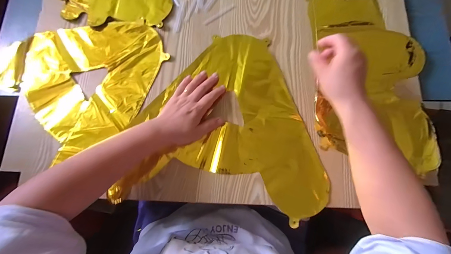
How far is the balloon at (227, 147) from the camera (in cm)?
40.1
